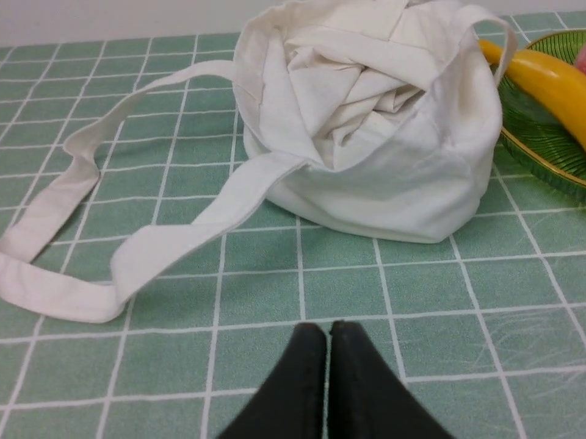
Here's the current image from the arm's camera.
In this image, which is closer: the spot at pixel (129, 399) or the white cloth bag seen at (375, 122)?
the spot at pixel (129, 399)
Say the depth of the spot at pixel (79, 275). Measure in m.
~0.335 m
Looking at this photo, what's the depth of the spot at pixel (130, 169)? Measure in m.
~0.415 m
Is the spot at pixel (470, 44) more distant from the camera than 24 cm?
yes
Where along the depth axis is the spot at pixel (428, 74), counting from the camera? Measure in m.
~0.404 m
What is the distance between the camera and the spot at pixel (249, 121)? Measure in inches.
~13.9 in
